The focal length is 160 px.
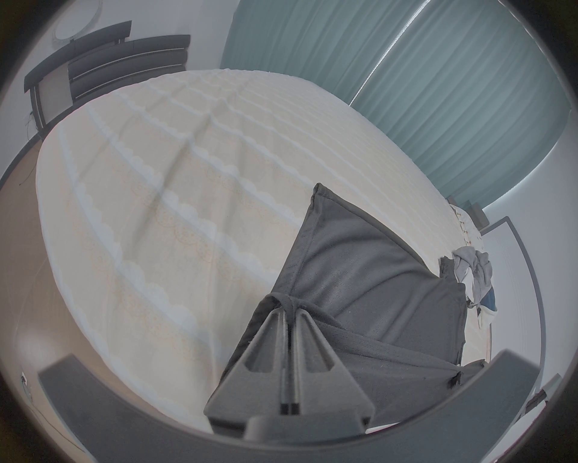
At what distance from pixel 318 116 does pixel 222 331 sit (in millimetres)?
562

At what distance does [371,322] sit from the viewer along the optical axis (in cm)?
15.5

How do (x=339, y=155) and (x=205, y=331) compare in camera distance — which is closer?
(x=205, y=331)

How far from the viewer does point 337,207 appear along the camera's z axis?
225 millimetres

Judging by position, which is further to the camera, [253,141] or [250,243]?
[253,141]

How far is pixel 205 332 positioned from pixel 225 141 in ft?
0.802

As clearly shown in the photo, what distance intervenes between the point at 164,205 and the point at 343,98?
1.560 meters

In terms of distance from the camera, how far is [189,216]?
14.0 centimetres

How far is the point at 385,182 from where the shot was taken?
379 millimetres

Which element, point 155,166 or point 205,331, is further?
point 155,166

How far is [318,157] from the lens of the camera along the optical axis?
0.941 ft

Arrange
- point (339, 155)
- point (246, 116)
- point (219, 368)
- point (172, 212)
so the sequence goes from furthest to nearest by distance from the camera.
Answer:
point (339, 155)
point (246, 116)
point (172, 212)
point (219, 368)

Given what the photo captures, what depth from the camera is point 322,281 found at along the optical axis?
15.9cm

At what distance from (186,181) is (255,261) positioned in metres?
0.122

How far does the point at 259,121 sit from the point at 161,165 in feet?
0.697

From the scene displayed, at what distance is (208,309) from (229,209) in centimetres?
10.1

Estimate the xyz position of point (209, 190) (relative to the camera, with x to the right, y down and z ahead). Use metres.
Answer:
(-0.089, -0.046, 0.162)

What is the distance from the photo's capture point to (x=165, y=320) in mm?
92

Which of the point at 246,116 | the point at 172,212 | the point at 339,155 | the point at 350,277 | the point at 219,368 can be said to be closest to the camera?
the point at 219,368

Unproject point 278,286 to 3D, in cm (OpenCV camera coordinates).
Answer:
(-0.9, 5.1, 14.3)

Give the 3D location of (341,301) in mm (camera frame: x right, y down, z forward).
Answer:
(56, 75, 154)

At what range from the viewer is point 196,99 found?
24.4 centimetres

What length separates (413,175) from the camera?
2.037 ft
